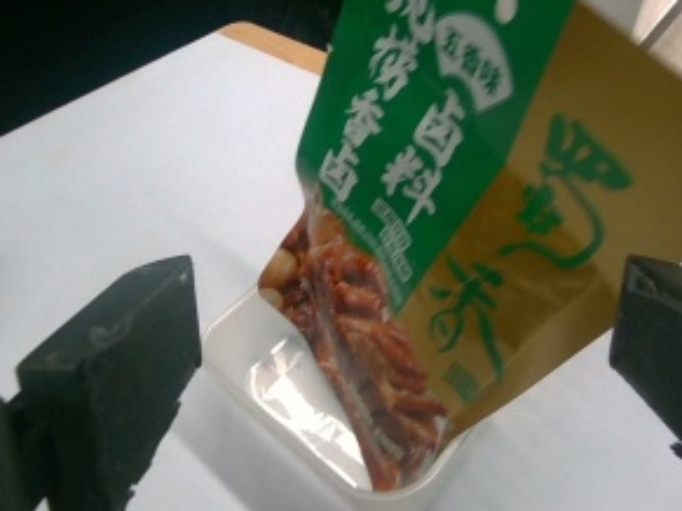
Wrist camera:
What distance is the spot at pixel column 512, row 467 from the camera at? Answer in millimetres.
About 258 millimetres.
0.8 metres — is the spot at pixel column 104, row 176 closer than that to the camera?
Yes.
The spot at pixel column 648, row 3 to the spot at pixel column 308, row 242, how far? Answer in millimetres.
About 1623 millimetres.
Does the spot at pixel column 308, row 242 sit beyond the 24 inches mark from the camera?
No.
